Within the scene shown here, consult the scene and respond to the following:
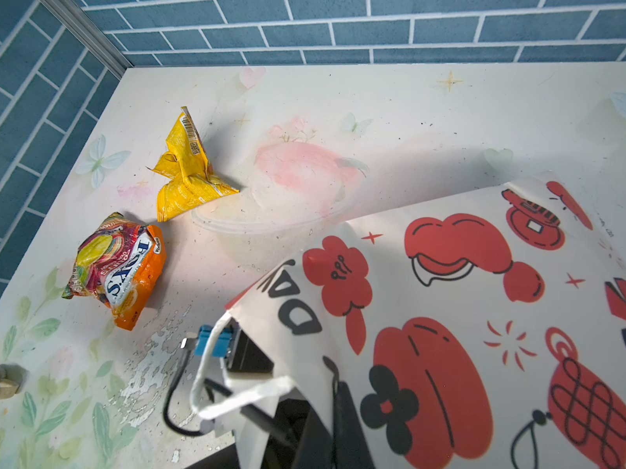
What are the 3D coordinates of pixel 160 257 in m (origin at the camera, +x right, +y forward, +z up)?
(-0.205, 0.373, -0.031)

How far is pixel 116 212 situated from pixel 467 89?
1.879ft

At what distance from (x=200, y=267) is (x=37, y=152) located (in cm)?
43.1

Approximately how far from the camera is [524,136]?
326 millimetres

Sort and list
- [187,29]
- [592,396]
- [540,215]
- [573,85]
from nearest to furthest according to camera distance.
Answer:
[592,396] → [540,215] → [573,85] → [187,29]

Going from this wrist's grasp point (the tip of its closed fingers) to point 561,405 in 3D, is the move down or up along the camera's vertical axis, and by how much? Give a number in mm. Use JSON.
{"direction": "down", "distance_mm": 20}

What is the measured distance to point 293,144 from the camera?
41.5 centimetres

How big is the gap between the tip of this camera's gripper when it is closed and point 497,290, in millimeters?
117

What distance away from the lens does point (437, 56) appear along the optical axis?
413mm

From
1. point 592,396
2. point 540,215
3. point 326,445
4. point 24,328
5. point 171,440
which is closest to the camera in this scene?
point 326,445

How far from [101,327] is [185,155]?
261mm

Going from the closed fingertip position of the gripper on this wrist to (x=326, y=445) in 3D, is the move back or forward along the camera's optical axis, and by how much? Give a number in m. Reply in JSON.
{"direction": "back", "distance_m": 0.027}

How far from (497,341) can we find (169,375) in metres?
0.365

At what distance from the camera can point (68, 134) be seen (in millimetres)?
575

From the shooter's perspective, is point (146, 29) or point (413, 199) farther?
point (146, 29)

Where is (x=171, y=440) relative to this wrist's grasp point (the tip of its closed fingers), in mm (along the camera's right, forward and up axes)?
(-169, 217, -171)

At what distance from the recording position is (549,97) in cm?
33.6

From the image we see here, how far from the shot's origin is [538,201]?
0.187m

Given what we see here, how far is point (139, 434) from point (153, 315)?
131 millimetres

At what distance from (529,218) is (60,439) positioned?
1.862 ft

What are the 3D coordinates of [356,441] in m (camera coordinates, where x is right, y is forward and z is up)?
(0.011, 0.065, -0.049)

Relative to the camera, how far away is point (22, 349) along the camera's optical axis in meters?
0.419

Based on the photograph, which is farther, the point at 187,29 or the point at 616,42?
the point at 187,29

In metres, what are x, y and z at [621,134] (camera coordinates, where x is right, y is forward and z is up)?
(0.368, 0.296, 0.113)

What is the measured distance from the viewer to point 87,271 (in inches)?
14.88

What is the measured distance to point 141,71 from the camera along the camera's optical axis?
59.1cm

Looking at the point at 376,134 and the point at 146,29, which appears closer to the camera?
the point at 376,134
